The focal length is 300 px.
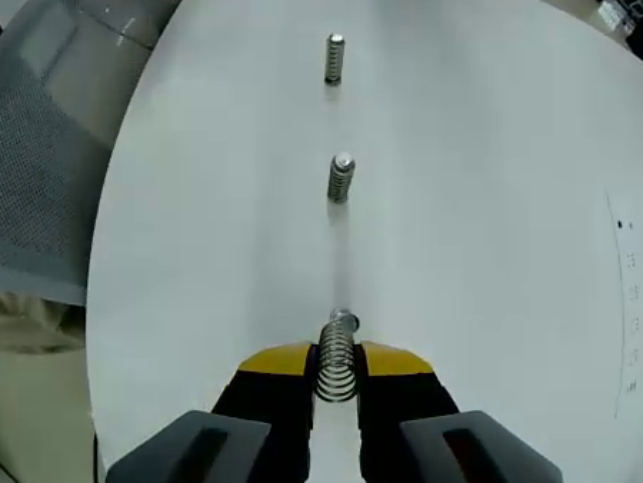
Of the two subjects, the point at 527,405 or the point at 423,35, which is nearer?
the point at 527,405

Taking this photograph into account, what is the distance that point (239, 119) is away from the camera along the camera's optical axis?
0.253 metres

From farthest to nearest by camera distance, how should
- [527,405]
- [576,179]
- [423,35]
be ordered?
[423,35] → [576,179] → [527,405]

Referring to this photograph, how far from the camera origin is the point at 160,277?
0.722ft

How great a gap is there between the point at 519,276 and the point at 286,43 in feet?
1.089

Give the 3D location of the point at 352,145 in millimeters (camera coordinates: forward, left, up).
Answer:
(249, -26, 82)

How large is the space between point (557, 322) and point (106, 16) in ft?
1.980

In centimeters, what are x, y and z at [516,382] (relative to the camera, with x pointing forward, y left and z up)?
(20.4, -16.8, -12.8)

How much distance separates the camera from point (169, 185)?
23.8cm

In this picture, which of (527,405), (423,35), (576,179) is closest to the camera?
(527,405)

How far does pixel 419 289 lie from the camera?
0.731 ft

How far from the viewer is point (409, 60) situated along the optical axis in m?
0.275

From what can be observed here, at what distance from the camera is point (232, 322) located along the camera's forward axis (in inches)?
8.45

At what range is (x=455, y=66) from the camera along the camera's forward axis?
0.277 meters

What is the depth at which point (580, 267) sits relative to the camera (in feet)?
0.745

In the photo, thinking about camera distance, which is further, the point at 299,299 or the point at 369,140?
the point at 369,140

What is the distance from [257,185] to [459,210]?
170 millimetres

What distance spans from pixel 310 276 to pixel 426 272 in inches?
3.52

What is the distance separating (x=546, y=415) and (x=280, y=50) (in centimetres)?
46.3

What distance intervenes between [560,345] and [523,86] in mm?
301

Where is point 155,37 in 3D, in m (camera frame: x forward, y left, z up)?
(0.299, 0.234, 0.272)

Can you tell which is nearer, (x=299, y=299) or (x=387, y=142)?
(x=299, y=299)

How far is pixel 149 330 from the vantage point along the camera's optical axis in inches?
8.27
